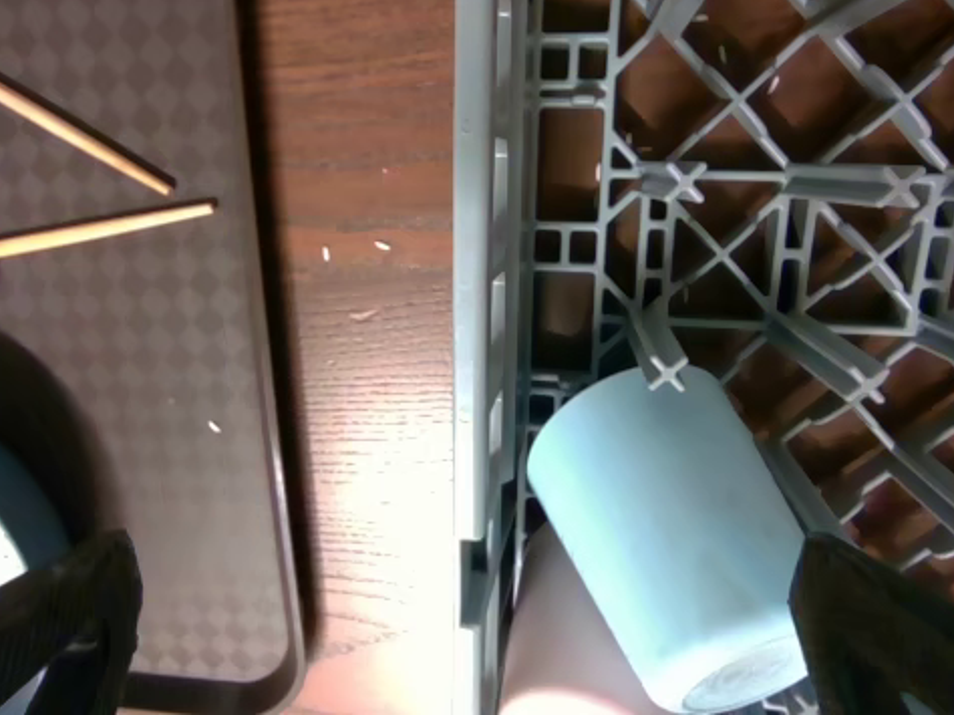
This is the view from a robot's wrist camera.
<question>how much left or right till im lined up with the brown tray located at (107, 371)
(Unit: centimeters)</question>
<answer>17.9 cm to the left.</answer>
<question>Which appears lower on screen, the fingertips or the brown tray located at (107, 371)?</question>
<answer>The fingertips.</answer>
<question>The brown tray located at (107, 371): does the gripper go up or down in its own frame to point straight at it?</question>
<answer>Down.</answer>
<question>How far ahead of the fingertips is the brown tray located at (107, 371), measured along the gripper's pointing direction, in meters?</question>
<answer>0.208 m.</answer>
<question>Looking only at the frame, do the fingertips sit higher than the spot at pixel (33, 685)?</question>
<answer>Yes.</answer>
